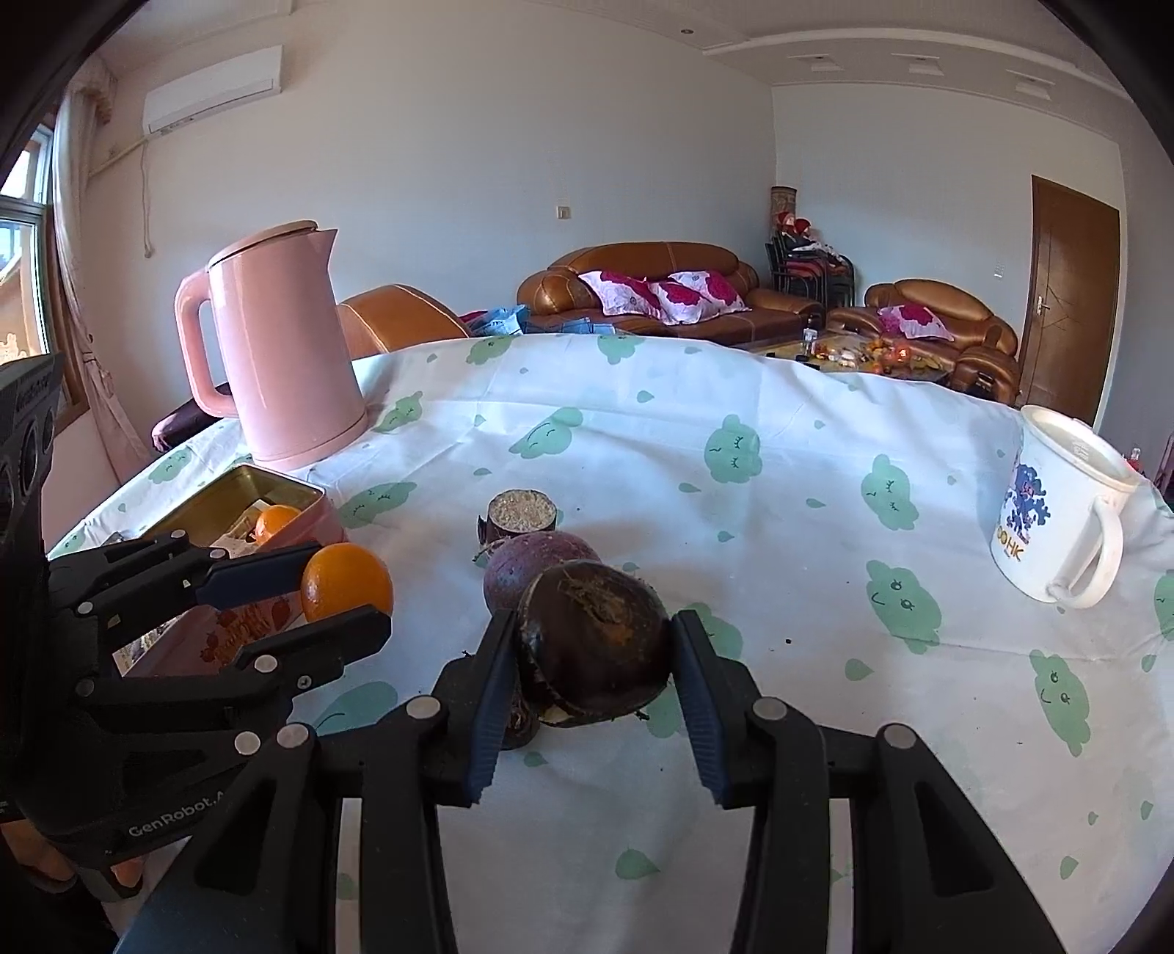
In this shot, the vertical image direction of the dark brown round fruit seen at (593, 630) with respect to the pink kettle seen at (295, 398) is down.
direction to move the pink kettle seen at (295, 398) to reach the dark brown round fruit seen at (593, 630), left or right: right
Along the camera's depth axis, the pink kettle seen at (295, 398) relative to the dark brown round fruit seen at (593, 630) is farther.
